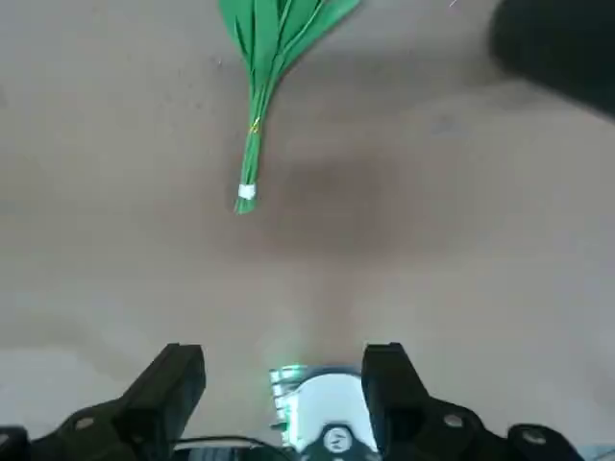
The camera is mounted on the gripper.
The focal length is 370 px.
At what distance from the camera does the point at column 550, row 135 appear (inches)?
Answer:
It's 16.0 inches away.
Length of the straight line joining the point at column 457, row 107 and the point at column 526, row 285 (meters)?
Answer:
Somewhere around 0.289 meters.
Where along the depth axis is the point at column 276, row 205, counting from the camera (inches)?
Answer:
18.0 inches from the camera.
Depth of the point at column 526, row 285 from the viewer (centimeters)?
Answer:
The depth is 52.4 centimeters.
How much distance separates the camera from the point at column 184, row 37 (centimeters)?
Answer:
That's 36.0 centimeters.
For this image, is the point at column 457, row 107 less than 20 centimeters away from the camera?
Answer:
No.
